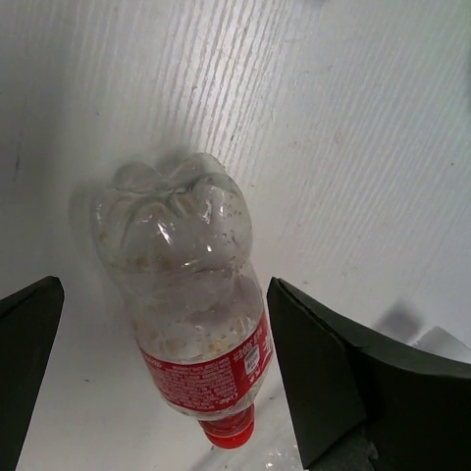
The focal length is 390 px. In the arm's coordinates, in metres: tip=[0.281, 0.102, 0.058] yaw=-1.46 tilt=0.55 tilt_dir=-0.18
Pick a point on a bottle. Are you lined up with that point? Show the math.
Bottle: pixel (172, 226)
Where the gripper would land: (163, 284)
Error right in the picture: about 0.002 m
Error up in the picture: about 0.027 m
Picture right, in the arm's axes = (cos(yaw), sin(yaw)) = (cos(-1.46), sin(-1.46)) = (0.111, -0.994)
Picture up, in the arm's axes = (-sin(yaw), cos(yaw)) = (0.994, 0.111)
Move = error right * picture right + error up * picture up = 0.002 * (0.111, -0.994) + 0.027 * (0.994, 0.111) = (0.027, 0.001) m
Goal = tip + move = (0.281, 0.102) + (0.027, 0.001) = (0.308, 0.103) m
Distance to move = sqrt(0.027^2 + 0.001^2) = 0.027 m
Lined up (within 0.02 m)? 0.027 >= 0.02, so no
